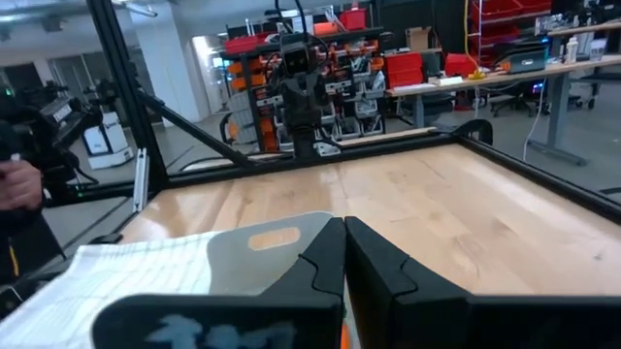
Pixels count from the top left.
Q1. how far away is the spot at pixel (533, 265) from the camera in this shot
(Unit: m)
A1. 0.321m

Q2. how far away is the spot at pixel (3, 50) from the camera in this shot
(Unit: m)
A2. 3.723m

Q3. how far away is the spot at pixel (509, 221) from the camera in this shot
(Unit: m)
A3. 0.401m

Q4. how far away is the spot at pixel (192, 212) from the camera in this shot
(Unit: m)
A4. 0.577m

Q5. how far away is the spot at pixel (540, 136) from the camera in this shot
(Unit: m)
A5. 2.949m

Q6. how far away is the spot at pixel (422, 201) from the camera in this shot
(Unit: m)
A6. 0.489m

